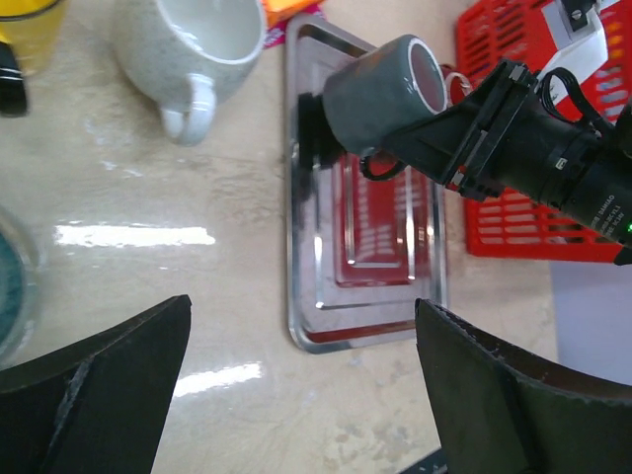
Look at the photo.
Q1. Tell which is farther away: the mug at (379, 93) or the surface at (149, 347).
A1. The mug at (379, 93)

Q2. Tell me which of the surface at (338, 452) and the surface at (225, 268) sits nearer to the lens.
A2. The surface at (225, 268)

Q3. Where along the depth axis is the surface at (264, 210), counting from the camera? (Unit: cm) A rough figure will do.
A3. 36 cm

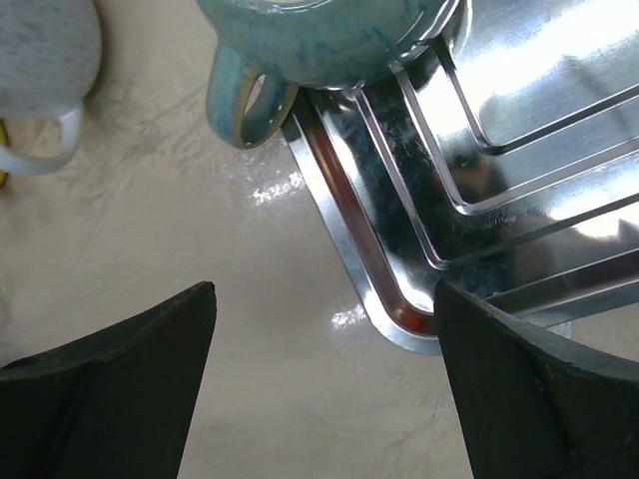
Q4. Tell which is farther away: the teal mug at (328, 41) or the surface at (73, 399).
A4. The teal mug at (328, 41)

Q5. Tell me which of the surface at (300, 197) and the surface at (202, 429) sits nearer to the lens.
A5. The surface at (300, 197)

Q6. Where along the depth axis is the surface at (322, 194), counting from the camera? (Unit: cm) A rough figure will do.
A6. 21 cm

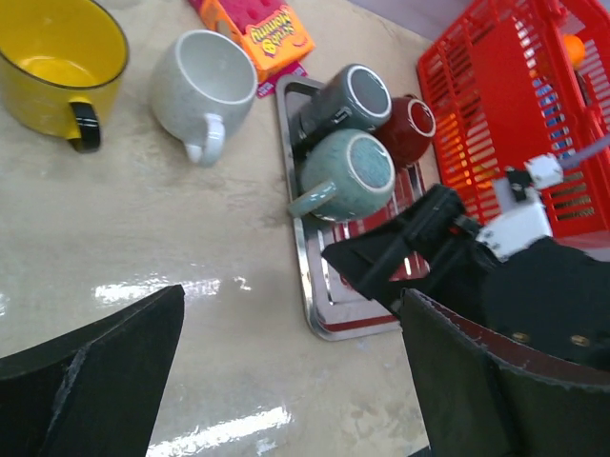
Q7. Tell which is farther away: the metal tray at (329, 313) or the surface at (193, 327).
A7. The metal tray at (329, 313)

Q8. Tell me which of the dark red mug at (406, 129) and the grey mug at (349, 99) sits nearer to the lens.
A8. The grey mug

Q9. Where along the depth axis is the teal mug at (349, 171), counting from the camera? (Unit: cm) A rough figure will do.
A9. 40 cm

